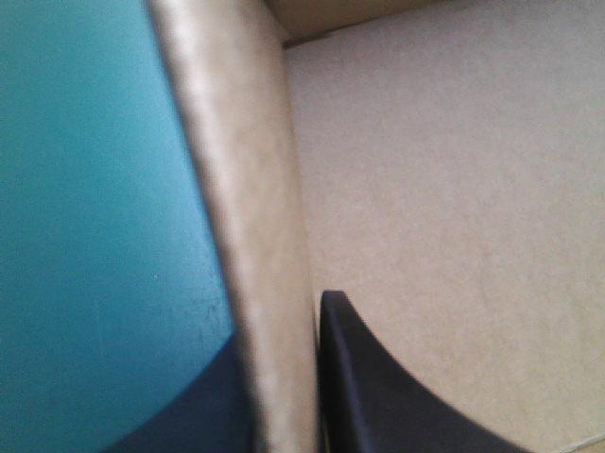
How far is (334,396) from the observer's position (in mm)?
92

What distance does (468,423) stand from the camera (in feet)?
0.210

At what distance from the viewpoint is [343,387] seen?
7.7 centimetres

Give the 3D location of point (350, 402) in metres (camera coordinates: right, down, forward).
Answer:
(0.008, 0.030, 0.071)

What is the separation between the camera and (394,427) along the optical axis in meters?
0.063

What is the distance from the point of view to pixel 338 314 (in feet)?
0.335

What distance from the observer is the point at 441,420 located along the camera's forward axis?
6.5cm

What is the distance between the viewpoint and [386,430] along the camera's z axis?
62 mm

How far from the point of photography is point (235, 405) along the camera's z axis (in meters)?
0.070

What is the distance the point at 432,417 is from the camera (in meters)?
0.065

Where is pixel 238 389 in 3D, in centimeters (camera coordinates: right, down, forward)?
(-1.0, 3.0, 7.5)
